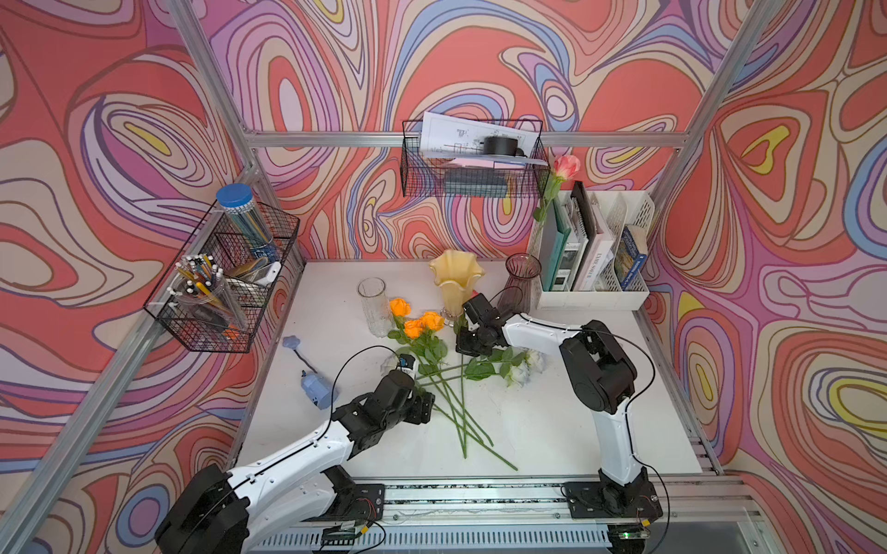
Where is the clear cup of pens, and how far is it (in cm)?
(199, 282), 57.5 cm
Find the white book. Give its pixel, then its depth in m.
(601, 248), 0.916 m
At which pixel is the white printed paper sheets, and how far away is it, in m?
(440, 135), 0.869 m
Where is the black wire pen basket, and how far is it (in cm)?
(216, 296), 63.1 cm
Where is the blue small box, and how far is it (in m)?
(628, 261), 1.030 m
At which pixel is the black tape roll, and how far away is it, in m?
(505, 146), 0.837 m
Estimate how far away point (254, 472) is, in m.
0.456
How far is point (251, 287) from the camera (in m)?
0.722
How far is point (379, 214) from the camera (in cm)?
112.4
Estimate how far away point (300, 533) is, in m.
0.718
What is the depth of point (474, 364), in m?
0.944
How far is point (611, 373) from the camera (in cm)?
55.9
